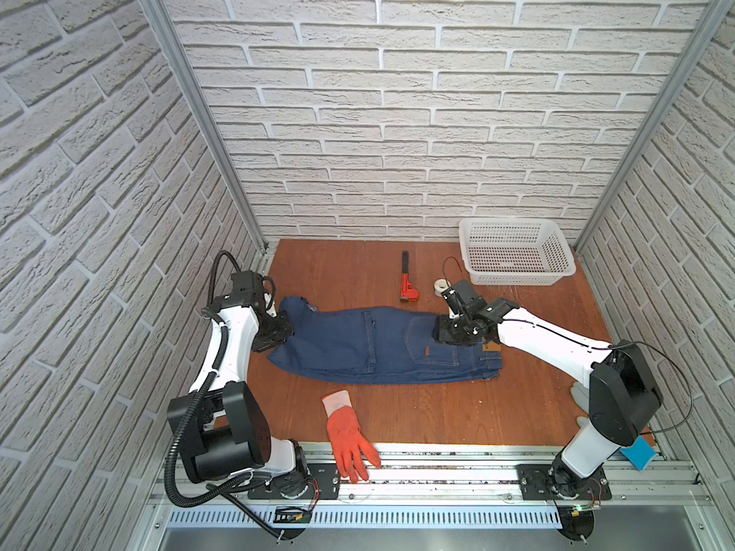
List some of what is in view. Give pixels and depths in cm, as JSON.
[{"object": "red work glove", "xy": [351, 448], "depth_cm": 78.3}, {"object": "white plastic perforated basket", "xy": [532, 251], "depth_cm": 124.0}, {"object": "red black pipe wrench", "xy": [408, 293], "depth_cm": 109.1}]
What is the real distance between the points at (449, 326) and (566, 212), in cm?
69.8
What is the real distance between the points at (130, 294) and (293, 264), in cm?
54.8
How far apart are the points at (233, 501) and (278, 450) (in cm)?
24.7
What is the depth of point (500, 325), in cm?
60.9
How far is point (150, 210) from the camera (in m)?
0.717
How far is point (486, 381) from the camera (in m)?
0.909
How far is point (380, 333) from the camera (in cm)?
99.3
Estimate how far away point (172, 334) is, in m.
0.786
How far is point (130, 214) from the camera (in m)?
0.662
